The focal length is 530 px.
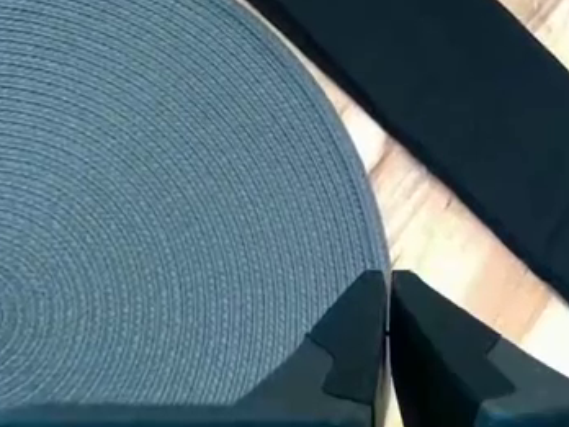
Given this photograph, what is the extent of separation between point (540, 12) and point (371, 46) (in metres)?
0.13

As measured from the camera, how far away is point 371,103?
28.7cm

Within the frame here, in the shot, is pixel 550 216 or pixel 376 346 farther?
pixel 550 216

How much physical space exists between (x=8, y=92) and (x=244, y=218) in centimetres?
11.9

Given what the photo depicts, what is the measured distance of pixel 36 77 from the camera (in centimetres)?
25.2

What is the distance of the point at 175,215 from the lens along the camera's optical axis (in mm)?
255

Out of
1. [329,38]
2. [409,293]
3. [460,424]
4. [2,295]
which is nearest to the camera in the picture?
[460,424]

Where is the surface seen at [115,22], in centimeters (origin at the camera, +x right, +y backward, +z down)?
(-8.1, -26.5, -9.3)

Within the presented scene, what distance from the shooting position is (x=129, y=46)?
0.26m

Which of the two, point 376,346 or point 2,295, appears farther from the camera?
point 2,295

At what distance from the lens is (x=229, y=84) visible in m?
0.27

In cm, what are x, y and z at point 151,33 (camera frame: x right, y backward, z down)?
(-6.5, -26.7, -8.9)

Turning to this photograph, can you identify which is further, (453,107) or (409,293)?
(453,107)

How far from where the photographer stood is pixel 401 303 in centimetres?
8.6

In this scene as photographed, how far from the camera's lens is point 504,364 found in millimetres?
64

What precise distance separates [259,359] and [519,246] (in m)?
0.16

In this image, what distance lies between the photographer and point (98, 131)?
10.00 inches

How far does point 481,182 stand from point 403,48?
3.52 inches

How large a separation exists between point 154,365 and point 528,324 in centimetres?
20.2

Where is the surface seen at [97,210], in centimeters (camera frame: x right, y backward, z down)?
(-8.4, -24.8, -0.1)

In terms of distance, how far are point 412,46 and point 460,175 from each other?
0.08 meters

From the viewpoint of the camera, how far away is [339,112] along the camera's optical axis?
28.4cm

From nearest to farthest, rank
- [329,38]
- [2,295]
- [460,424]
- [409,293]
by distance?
[460,424] → [409,293] → [2,295] → [329,38]
